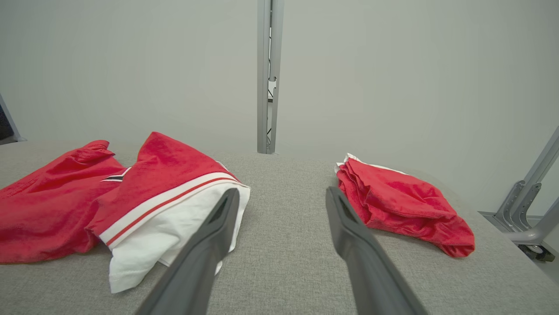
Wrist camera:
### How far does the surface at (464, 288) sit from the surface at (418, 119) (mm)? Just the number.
654

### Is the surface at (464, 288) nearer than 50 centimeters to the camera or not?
Yes

